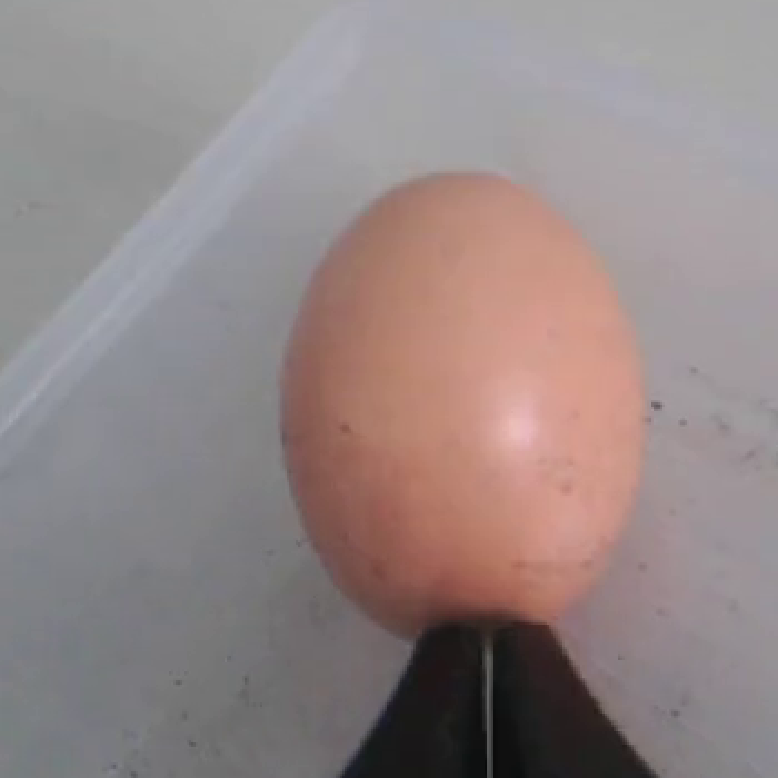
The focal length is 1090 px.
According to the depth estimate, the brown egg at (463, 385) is 5 inches from the camera.
